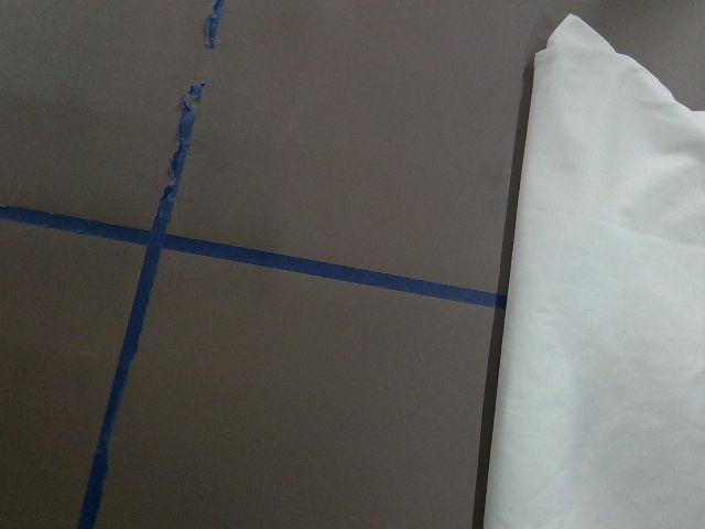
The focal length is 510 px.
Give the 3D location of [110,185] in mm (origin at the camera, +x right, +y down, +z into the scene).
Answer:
(-162, -55, 343)

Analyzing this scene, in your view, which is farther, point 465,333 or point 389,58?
point 389,58

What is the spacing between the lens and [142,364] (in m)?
0.32

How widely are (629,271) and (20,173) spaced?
42.2 cm

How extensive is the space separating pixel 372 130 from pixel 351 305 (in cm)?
12.7

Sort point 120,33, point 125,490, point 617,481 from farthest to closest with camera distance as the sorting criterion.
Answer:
point 120,33, point 617,481, point 125,490

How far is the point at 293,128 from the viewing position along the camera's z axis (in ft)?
1.19

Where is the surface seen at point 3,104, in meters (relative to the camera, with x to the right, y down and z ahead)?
(-0.239, -0.112, 0.348)

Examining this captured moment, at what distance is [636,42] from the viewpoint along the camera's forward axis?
40.4 cm

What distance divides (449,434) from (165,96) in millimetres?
301

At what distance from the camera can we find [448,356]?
342 mm

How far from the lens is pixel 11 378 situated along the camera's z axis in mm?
316

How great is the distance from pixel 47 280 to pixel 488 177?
0.30 meters

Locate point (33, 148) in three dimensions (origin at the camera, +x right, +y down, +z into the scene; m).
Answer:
(-0.215, -0.080, 0.344)

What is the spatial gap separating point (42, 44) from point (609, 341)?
444mm

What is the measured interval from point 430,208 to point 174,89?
0.20 m

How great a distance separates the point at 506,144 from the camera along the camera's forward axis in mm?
374

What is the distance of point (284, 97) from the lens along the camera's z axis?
1.199 feet

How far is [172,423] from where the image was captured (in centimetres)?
32.0

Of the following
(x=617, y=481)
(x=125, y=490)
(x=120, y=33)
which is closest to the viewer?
(x=125, y=490)

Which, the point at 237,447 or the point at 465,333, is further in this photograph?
the point at 465,333

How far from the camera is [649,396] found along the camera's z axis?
1.130 feet

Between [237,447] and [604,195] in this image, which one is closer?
[237,447]
